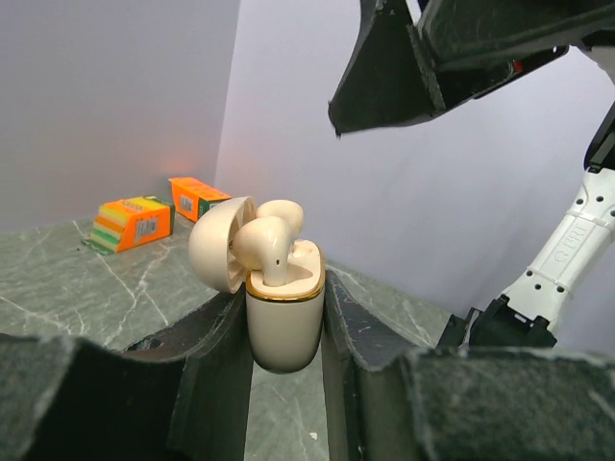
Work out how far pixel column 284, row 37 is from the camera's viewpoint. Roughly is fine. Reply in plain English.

The estimated depth of pixel column 284, row 37 from the camera is 84 cm.

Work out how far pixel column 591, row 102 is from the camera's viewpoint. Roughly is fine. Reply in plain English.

The estimated depth of pixel column 591, row 102 from the camera is 60 cm.

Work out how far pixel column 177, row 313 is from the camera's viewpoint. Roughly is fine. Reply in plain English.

The estimated depth of pixel column 177, row 313 from the camera is 55 cm.

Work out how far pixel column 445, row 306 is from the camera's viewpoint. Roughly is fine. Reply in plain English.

The estimated depth of pixel column 445, row 306 from the camera is 79 cm.

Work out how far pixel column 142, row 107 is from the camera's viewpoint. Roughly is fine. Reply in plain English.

The estimated depth of pixel column 142, row 107 from the camera is 79 cm.

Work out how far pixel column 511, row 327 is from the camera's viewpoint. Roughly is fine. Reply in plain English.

The estimated depth of pixel column 511, row 327 from the camera is 43 cm.

